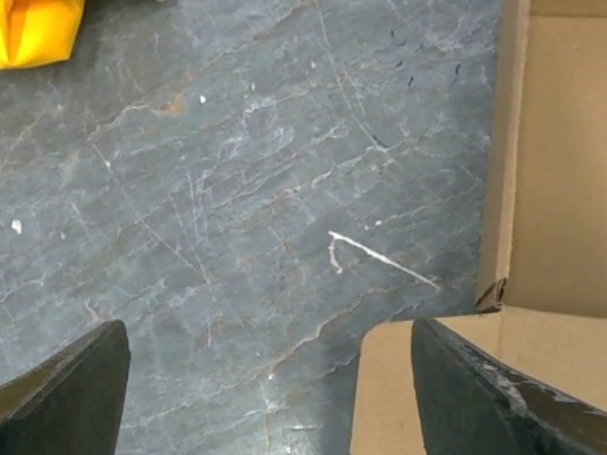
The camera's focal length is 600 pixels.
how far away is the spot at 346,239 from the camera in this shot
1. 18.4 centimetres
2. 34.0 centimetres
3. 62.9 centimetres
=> 2
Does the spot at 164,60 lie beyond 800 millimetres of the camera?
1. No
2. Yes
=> 1
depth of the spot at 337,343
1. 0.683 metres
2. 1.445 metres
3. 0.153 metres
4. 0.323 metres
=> 4
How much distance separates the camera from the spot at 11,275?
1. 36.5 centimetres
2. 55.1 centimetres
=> 1
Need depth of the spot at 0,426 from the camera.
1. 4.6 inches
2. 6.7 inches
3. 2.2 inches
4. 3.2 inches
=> 4
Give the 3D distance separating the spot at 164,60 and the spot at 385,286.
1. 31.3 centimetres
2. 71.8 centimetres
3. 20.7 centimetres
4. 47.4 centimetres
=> 3
